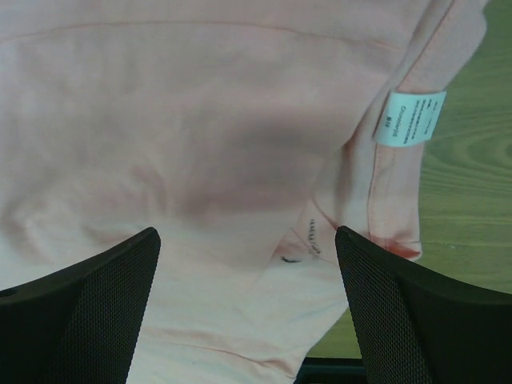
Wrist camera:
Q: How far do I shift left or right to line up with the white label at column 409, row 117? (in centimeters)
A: right by 7.9
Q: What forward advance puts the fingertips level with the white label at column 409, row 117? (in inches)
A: 1.7
